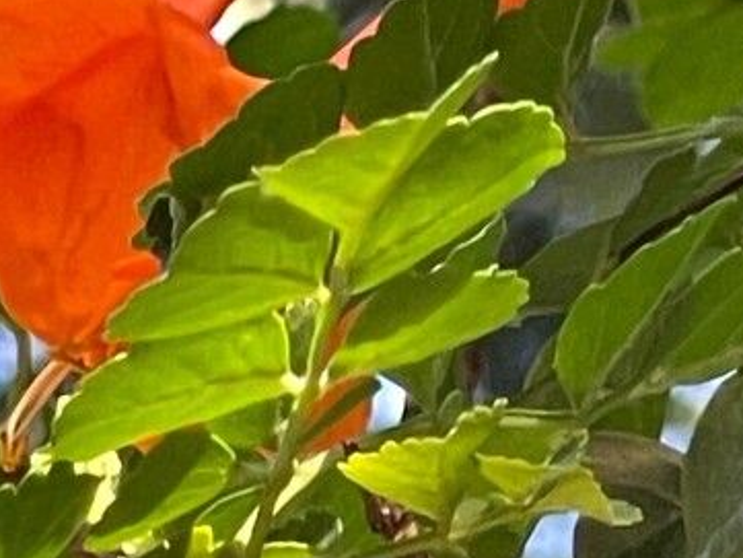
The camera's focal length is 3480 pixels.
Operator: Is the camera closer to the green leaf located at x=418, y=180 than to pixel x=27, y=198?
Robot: yes
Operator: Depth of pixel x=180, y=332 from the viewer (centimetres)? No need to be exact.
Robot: around 21 centimetres
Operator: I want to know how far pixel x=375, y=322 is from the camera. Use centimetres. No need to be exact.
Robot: around 21 centimetres
